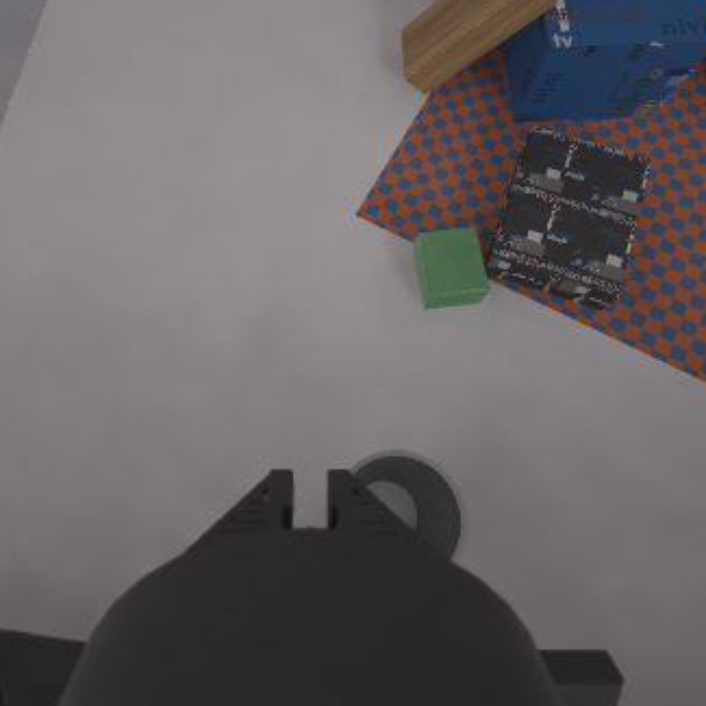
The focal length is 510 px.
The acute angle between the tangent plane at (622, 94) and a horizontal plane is 90 degrees.
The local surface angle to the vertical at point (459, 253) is 90 degrees.
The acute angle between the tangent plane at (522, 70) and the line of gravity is 0 degrees.
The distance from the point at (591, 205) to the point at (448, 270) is 4.4 inches.
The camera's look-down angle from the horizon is 74 degrees.
